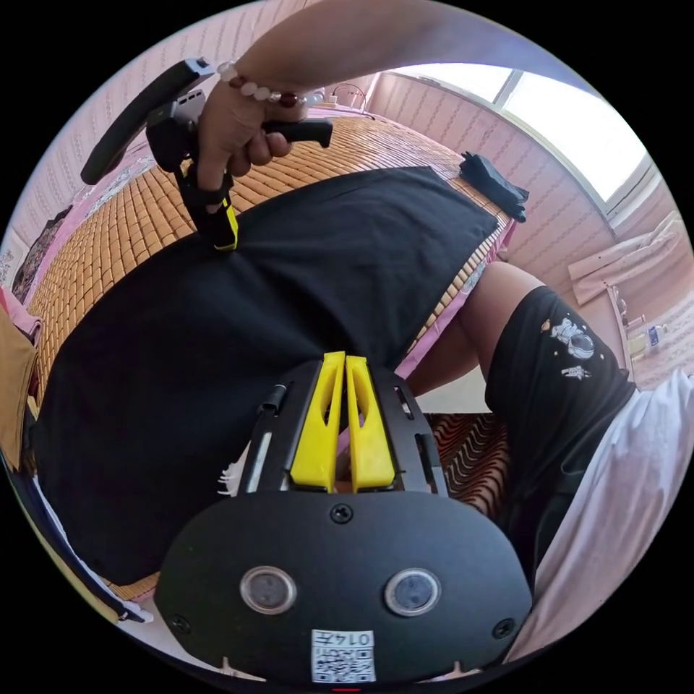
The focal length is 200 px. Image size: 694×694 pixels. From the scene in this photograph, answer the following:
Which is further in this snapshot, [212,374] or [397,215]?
[397,215]

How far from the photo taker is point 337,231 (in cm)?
23.1

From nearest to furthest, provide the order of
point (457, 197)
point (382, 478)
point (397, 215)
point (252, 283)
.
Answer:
point (382, 478) → point (252, 283) → point (397, 215) → point (457, 197)

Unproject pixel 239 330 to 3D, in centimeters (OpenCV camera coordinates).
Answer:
(-9.9, -2.1, 16.7)

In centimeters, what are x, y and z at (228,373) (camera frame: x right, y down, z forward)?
(-10.6, 1.8, 15.9)

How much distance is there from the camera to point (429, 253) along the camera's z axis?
25.4 centimetres

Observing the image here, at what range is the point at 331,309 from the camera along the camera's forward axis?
0.194m

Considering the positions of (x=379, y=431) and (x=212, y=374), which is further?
(x=212, y=374)

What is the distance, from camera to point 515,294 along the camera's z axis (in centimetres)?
25.4

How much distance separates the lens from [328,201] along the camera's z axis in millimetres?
251

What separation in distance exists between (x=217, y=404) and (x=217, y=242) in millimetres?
169

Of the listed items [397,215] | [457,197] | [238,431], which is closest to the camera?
[238,431]

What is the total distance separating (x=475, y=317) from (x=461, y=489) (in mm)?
287

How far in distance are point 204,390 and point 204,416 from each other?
24mm

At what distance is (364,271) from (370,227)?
0.084m

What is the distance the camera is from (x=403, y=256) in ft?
0.785

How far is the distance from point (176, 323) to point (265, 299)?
3.80 inches

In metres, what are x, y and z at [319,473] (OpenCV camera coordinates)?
(-0.010, 0.040, 0.061)

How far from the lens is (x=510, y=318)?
251 millimetres

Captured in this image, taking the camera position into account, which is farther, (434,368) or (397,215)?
(434,368)

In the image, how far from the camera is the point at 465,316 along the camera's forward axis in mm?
354

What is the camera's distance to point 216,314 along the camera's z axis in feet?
0.546

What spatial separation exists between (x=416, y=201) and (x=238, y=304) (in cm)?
34.8
